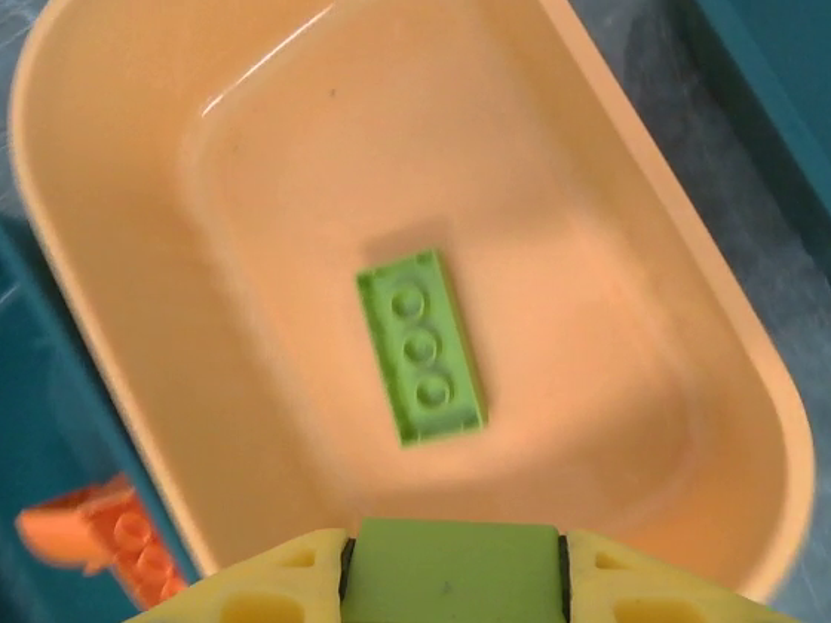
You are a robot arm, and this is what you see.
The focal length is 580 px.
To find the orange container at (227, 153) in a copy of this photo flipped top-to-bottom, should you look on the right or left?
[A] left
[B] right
A
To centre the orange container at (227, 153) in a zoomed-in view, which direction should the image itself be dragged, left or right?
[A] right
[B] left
A
